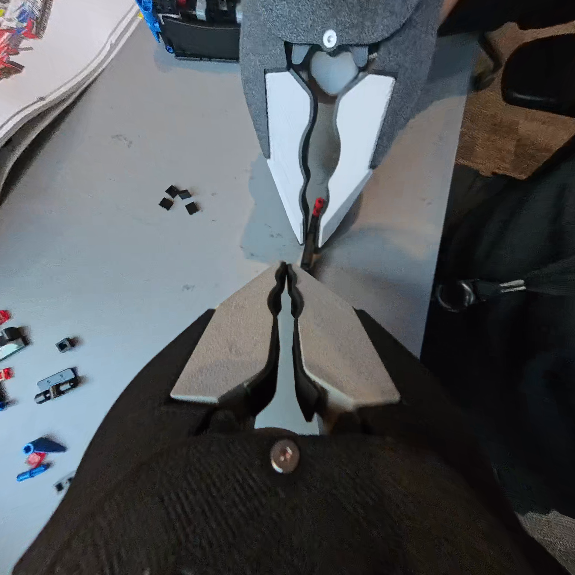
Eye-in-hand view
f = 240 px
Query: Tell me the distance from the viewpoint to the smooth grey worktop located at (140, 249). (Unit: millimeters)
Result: Close to 189 millimeters.
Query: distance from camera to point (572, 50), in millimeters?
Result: The camera is 246 millimeters from point (572, 50).
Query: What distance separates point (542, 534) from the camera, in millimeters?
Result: 757 millimeters, roughly.
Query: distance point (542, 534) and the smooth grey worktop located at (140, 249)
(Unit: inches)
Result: About 52.9 inches, straight-line.
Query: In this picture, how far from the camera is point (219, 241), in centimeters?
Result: Approximately 19.2 centimeters.
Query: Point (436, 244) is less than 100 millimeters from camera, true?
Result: No
